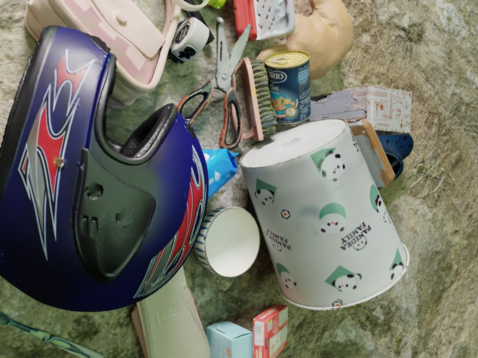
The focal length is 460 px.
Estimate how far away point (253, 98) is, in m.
0.77
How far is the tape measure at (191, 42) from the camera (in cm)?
71.9
